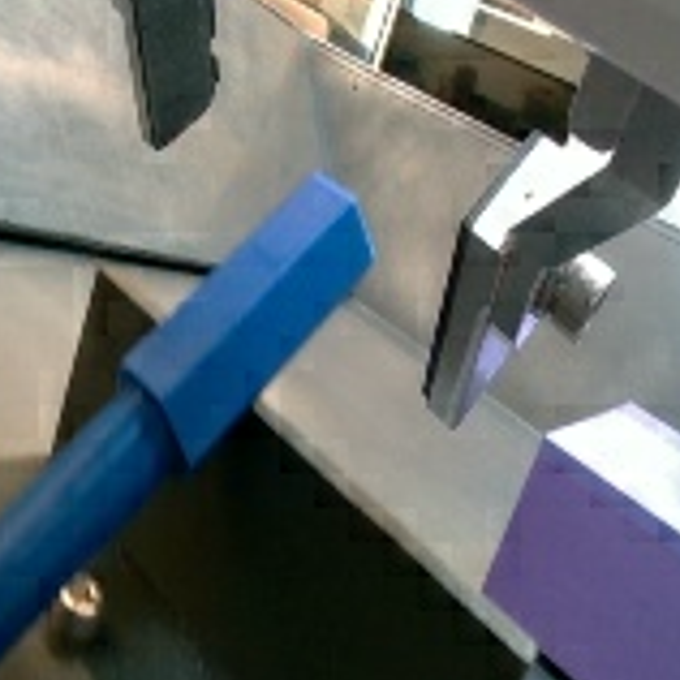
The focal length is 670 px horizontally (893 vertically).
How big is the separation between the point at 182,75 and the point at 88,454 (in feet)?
0.257

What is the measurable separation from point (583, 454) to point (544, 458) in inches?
0.59

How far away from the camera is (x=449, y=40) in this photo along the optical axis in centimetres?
307.0

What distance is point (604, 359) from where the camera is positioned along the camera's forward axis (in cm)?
51.6

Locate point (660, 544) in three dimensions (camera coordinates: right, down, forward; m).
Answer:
(0.099, 0.048, 0.217)

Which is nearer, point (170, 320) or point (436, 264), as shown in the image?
point (170, 320)

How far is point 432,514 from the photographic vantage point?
298mm

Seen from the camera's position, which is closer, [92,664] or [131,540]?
[92,664]

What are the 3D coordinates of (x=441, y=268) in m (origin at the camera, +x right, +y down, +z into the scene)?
(0.083, -0.044, 0.576)

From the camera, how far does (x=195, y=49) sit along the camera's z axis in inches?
6.28

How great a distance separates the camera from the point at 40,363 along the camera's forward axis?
0.228 metres

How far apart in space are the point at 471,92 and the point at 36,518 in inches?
121.53

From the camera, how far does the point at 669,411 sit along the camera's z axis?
0.495 metres

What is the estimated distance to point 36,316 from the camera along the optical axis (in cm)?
25.8

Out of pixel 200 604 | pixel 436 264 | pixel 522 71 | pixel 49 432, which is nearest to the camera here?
pixel 200 604

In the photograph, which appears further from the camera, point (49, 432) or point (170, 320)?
point (49, 432)

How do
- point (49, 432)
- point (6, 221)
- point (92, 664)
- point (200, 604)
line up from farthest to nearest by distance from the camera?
1. point (6, 221)
2. point (49, 432)
3. point (200, 604)
4. point (92, 664)

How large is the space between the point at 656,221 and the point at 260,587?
47.2 centimetres

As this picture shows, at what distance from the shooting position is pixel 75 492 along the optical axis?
0.110 m

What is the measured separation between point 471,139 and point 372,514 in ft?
1.619

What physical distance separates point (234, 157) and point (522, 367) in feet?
0.823

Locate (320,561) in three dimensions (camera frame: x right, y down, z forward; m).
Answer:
(-0.004, 0.033, 0.131)

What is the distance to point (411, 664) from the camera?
0.122 meters
